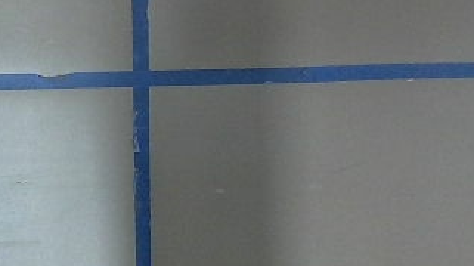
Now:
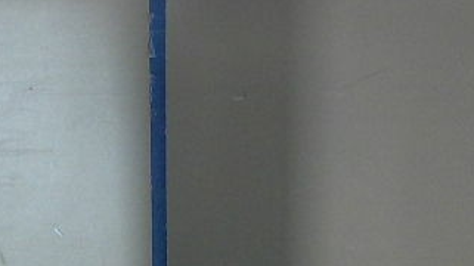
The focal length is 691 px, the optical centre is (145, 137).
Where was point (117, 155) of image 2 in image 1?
[102, 247]
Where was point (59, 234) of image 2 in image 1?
out of view
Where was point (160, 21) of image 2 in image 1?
[143, 118]
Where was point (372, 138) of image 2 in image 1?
[350, 228]
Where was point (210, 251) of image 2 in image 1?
out of view
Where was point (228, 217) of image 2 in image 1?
out of view
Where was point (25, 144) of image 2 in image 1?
[13, 236]
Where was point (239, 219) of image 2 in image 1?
out of view
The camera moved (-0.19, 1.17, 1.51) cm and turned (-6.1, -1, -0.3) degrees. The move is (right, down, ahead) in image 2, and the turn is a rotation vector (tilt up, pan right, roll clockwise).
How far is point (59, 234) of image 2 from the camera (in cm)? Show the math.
Match in image 1: out of view, so can't triangulate
Depth ≈ 44.9 cm
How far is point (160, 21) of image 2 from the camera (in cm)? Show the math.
Match in image 1: (143, 118)
Lens distortion: small
With the camera's turn undone = (143, 118) rotated by (6.1, 1, 0.3) degrees = (155, 44)
Disparity in y = 44 - 21 = 23 px
Pixels from centre = 44 - 137 = -93 px
Depth = (focal length × move down - pixels from centre × move ahead) / disparity = (691 × 1.17 - (-93) × 1.51) / 23 = (808.47 - (-140.43)) / 23 = 948.9 / 23 = 41.3 cm
